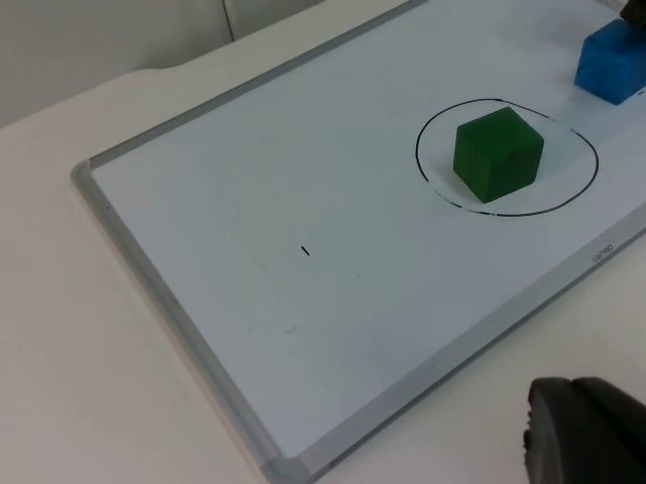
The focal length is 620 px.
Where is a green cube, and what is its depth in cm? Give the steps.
Pixel: (497, 154)
Edges: (454, 172), (540, 135)
Size in the image = √((540 − 454)² + (172 − 135)²) = 94 px
Actual size ≈ 7.4 cm
Depth = focal length × actual size / size in the image = 620 × 7.4 / 94 = 48.8 cm
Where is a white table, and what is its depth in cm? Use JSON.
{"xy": [60, 333], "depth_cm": 48.3}
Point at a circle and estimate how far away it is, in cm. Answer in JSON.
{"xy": [436, 187], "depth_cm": 53.6}
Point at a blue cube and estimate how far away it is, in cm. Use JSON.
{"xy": [612, 65], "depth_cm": 55.6}
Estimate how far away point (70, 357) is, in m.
0.47
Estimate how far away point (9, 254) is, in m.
0.54
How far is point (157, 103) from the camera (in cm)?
67.0
